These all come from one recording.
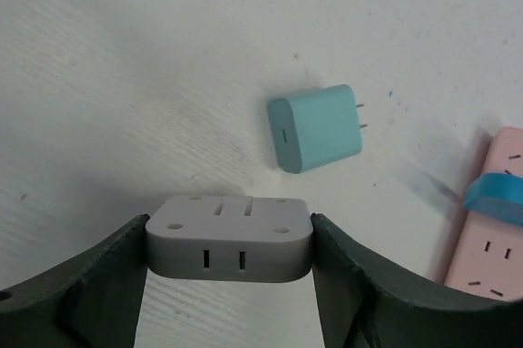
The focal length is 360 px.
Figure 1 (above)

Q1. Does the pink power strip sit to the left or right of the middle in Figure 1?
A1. right

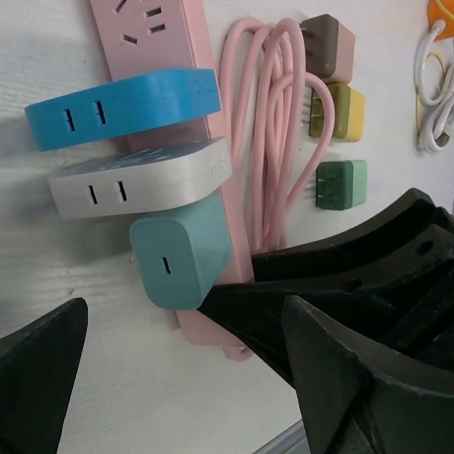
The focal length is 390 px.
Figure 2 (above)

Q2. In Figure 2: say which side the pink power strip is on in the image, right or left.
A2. left

